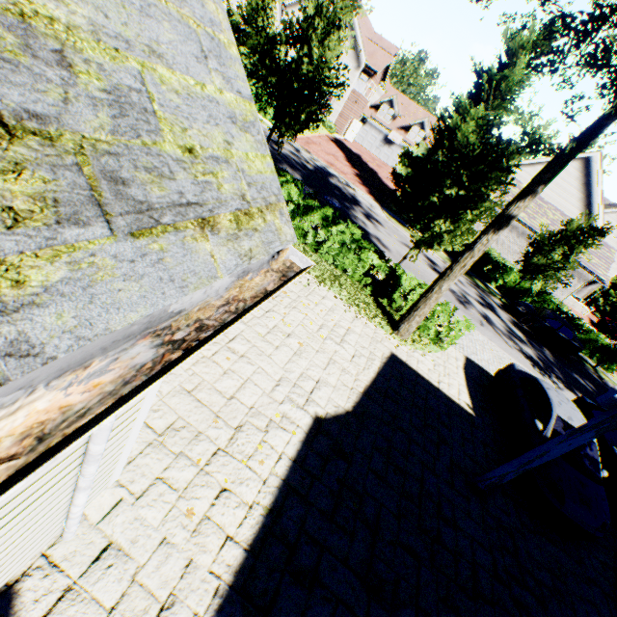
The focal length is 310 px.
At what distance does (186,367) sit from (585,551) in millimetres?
9772

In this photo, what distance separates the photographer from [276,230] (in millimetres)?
2045

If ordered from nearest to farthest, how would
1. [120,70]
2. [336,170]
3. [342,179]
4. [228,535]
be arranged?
[120,70], [228,535], [342,179], [336,170]

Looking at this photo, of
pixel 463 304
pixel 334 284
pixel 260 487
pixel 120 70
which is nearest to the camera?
pixel 120 70

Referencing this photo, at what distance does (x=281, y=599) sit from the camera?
11.8 ft

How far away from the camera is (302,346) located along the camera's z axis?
7.09m

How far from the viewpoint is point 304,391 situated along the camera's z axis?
20.0 feet

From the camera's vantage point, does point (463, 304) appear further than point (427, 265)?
No

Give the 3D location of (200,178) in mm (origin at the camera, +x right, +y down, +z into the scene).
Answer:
(-518, -620, 1475)

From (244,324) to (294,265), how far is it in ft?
14.4

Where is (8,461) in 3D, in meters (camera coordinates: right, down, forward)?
(-0.79, 0.40, 0.82)

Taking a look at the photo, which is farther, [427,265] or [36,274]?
[427,265]

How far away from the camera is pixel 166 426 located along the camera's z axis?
14.1ft

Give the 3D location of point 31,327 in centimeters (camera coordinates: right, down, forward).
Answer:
(-73, 5, 81)

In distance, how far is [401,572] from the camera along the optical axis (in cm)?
454

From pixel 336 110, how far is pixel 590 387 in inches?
1323

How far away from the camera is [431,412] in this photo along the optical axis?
7.89 meters

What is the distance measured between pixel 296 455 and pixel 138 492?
2293 millimetres

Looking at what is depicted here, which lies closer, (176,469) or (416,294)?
(176,469)

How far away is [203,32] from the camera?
168cm

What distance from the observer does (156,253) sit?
1.19 m

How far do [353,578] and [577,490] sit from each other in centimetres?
604

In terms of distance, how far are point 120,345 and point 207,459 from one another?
3.72 meters
